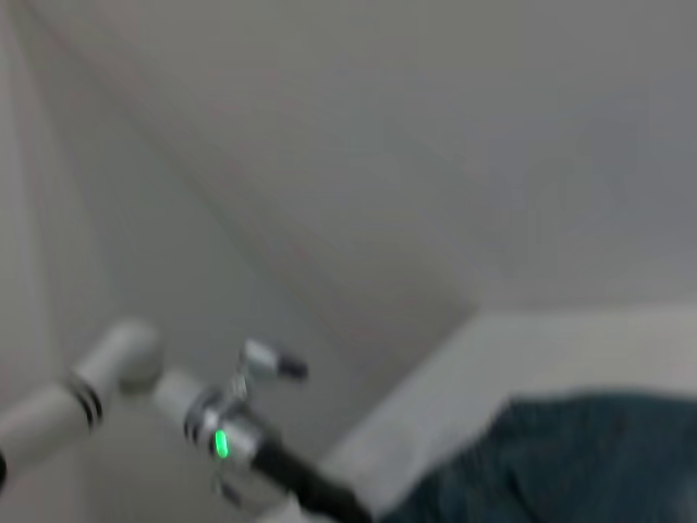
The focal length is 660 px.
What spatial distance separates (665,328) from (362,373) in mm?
997

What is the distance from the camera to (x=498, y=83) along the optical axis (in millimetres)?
626

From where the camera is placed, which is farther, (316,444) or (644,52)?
(316,444)

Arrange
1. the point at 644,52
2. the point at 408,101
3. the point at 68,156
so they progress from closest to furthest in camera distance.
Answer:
1. the point at 644,52
2. the point at 408,101
3. the point at 68,156

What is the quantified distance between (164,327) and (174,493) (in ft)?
1.349

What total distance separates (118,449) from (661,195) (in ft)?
4.237

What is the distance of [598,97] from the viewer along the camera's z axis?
0.553m

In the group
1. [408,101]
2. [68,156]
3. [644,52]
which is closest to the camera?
[644,52]

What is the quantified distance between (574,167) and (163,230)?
980mm

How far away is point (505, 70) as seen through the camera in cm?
60.6

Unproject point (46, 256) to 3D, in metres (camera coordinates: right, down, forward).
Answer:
(-0.616, -0.014, 1.325)

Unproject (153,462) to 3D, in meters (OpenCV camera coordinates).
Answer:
(-0.461, 0.453, 1.512)

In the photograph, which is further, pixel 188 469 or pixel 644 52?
pixel 188 469

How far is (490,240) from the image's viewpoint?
829mm

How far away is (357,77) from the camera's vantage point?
30.74 inches

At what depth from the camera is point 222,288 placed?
4.789ft

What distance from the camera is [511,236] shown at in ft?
2.598

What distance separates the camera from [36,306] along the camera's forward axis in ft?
4.360

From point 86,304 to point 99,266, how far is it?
82 mm

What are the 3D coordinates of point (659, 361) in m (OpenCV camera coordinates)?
(0.281, 0.090, 0.615)

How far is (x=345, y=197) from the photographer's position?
3.375 feet

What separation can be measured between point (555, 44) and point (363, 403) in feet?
3.916
